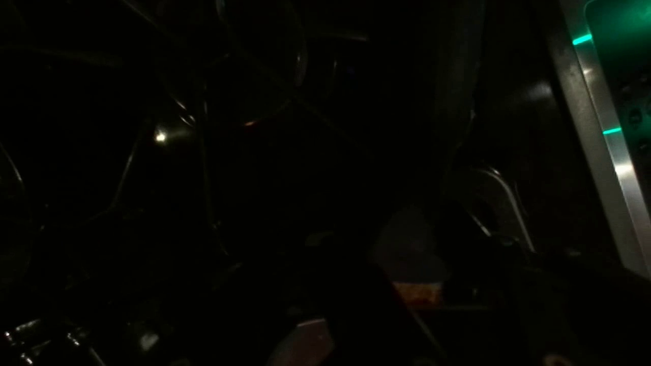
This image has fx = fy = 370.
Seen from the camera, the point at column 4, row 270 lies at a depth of 0.222 m.
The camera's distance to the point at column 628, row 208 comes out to 0.234 m.
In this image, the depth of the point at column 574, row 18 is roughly 0.209 m.
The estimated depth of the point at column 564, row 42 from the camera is 0.213 m.
